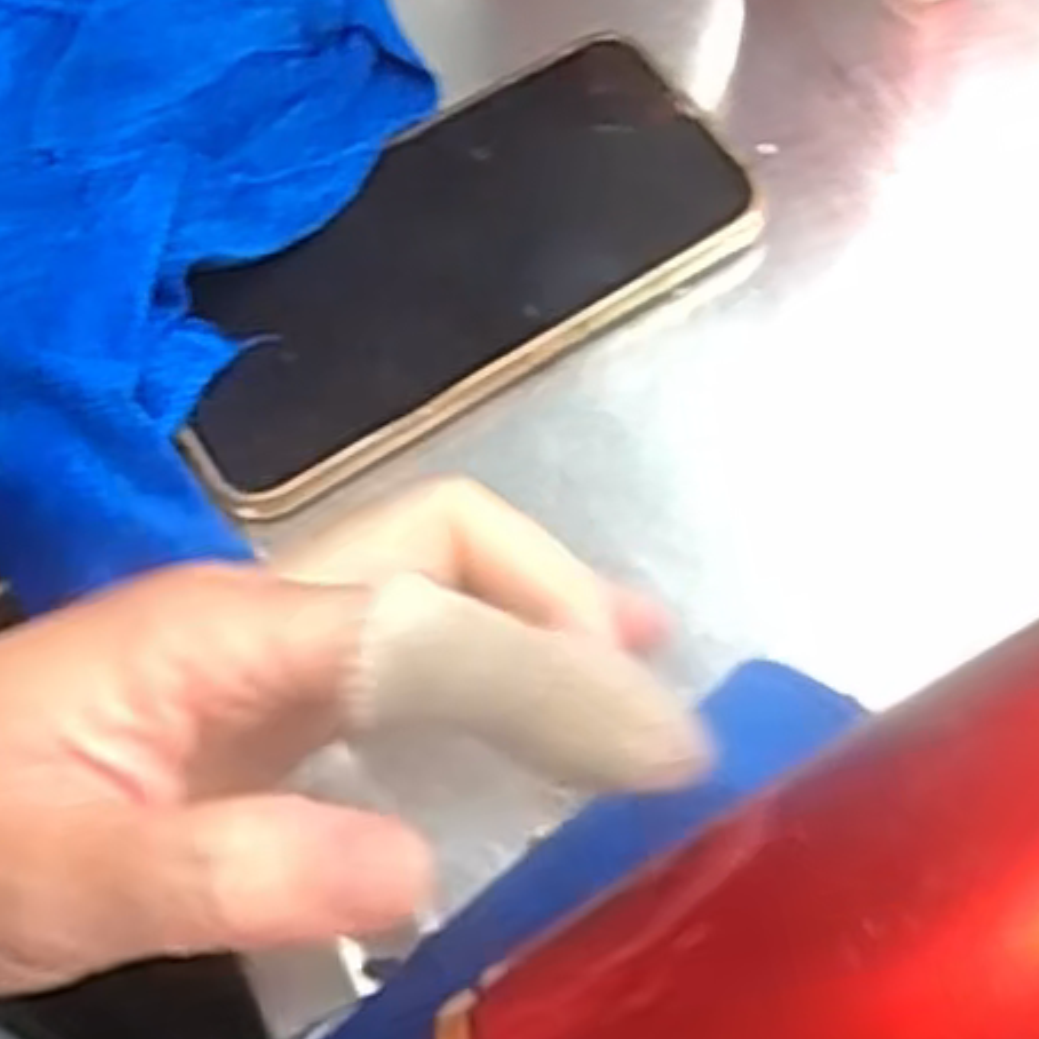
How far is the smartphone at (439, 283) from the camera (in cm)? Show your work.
Opposite edges: (184, 443), (716, 131)
Physical span across the view ≈ 15.8 cm
Apparent span = √((716 - 184)² + (443 - 131)²) = 617 px
Focal length ≈ 1480 px
Depth = focal length · physical span / apparent span = 1480 · 15.8 / 617 = 37.9 cm
